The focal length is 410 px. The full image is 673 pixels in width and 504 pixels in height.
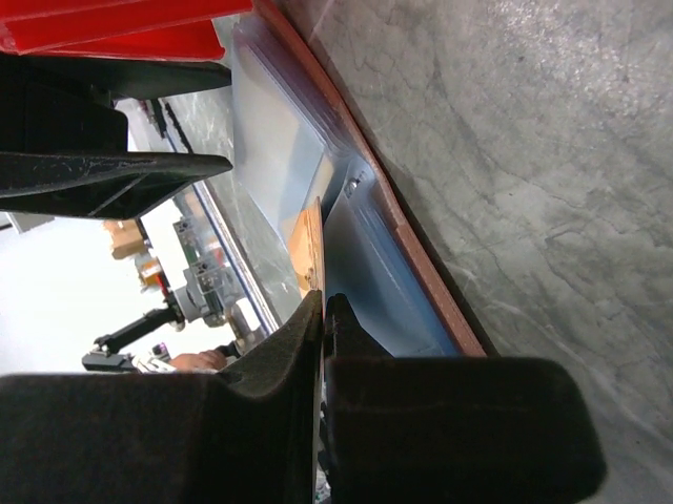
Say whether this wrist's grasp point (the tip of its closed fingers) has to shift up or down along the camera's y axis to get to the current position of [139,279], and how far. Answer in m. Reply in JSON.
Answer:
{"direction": "down", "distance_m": 0.208}

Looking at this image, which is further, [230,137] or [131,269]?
[131,269]

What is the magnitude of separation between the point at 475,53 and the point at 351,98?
0.168 feet

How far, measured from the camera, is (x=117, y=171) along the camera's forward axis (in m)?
0.175

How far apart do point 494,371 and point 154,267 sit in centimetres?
325.9

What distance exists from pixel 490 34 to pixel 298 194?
0.322 ft

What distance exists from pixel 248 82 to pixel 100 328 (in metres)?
3.286

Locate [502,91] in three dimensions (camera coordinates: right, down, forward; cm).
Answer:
(3.0, -3.0, 7.7)

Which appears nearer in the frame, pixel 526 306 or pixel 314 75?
pixel 526 306

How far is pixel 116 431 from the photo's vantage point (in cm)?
3.1

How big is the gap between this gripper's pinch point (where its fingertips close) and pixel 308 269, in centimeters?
1.7

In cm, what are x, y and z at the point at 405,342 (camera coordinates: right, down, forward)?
(1.9, 3.0, 13.2)

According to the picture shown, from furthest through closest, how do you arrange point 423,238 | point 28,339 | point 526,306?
point 28,339
point 423,238
point 526,306

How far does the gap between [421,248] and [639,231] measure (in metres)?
0.057

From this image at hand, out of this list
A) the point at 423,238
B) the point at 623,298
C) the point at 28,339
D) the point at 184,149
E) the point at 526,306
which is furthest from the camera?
the point at 28,339

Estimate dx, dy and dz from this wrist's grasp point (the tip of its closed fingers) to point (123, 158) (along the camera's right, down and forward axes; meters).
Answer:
(-0.091, -0.056, 0.025)

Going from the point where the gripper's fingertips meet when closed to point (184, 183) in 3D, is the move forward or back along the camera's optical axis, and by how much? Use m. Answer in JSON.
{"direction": "forward", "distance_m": 0.054}

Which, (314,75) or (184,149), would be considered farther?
(184,149)

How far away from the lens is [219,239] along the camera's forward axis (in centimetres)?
49.2

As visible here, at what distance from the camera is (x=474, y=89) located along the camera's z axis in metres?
0.082

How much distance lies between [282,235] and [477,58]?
0.453ft

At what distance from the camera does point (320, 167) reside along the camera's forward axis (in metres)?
0.133

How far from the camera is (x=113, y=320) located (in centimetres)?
292.7

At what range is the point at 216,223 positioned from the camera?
1.585ft

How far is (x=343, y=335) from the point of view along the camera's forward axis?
99 mm

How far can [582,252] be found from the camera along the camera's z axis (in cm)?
7.6

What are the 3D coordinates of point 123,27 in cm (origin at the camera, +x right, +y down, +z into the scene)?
(-4.5, -4.6, 8.4)
